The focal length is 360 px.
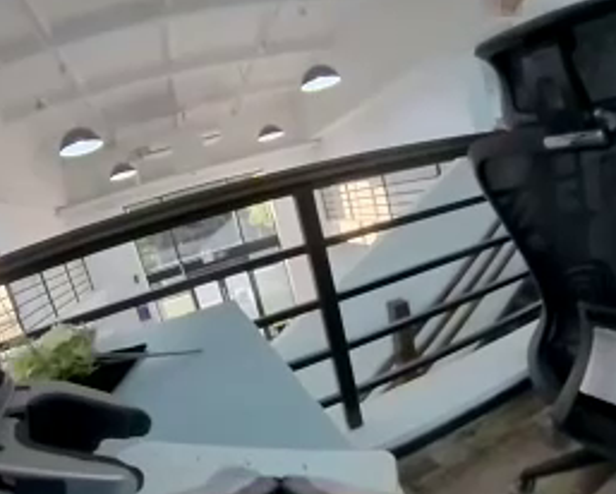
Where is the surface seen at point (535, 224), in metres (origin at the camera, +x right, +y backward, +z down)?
(0.441, -0.648, -0.052)

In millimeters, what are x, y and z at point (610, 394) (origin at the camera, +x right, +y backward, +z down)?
(579, -542, 261)

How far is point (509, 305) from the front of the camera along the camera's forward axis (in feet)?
10.214

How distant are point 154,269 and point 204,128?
2.919 m

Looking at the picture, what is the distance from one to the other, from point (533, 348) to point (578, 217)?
38.7 cm

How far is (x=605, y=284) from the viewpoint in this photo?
57.4 cm

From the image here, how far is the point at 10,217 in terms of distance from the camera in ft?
15.546

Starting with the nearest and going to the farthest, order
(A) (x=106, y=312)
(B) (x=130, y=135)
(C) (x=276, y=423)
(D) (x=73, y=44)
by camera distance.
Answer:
(C) (x=276, y=423) < (A) (x=106, y=312) < (D) (x=73, y=44) < (B) (x=130, y=135)

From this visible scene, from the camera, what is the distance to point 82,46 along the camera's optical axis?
3803 mm

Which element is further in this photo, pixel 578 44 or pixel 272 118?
pixel 272 118

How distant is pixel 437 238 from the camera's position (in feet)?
9.311

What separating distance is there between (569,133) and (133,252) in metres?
7.349

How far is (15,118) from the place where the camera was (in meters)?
4.443

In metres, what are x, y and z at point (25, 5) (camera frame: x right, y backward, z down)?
(-2.867, -2.848, -2.613)

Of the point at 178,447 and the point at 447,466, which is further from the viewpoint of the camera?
the point at 447,466

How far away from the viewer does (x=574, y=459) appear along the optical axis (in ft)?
2.596

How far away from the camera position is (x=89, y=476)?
170mm

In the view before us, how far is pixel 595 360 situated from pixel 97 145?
4.524m

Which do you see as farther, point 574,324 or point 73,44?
point 73,44

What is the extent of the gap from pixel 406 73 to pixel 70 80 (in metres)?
4.636

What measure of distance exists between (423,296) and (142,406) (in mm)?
2788

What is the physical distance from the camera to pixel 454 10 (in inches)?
145.63

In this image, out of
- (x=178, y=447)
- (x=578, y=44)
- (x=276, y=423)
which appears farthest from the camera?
(x=578, y=44)
